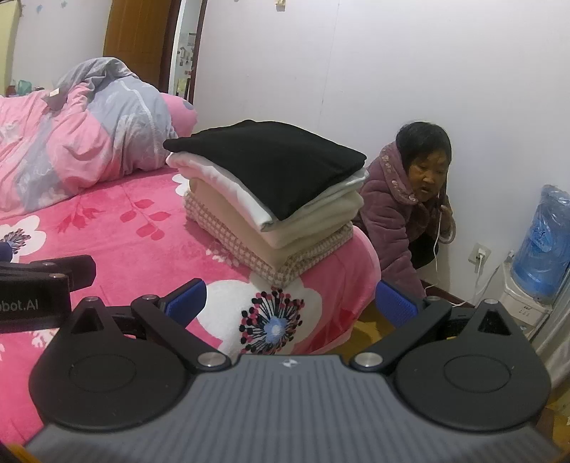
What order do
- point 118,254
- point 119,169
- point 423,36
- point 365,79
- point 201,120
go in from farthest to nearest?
1. point 201,120
2. point 365,79
3. point 423,36
4. point 119,169
5. point 118,254

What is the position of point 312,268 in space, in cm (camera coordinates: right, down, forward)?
(3.8, 8.6, 46.2)

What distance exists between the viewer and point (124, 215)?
513mm

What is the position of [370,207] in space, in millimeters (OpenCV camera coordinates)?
(232, -35, 755)

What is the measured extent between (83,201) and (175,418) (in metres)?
0.722

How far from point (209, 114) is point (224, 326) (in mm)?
1879

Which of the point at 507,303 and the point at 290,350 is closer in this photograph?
the point at 290,350

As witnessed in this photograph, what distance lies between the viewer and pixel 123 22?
58.48 inches

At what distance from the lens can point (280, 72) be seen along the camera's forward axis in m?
1.359

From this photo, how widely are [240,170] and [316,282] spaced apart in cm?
24.1

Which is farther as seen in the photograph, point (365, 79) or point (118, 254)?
point (365, 79)

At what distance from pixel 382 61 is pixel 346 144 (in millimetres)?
460

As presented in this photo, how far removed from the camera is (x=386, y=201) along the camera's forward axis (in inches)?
28.94

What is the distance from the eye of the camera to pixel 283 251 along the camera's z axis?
1.192 feet

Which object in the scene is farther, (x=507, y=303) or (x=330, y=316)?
(x=507, y=303)

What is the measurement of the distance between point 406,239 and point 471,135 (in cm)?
59.4

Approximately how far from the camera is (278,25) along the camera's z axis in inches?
49.59

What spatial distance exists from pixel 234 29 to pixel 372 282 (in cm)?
181.0

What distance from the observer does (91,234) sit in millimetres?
427

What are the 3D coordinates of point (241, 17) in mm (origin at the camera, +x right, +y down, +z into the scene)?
(-335, -1365, 1395)

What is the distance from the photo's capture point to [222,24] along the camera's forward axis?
4.976 ft

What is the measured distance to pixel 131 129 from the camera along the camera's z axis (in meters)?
0.614

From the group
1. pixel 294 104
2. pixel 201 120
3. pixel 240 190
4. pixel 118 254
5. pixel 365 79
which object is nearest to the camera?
pixel 240 190
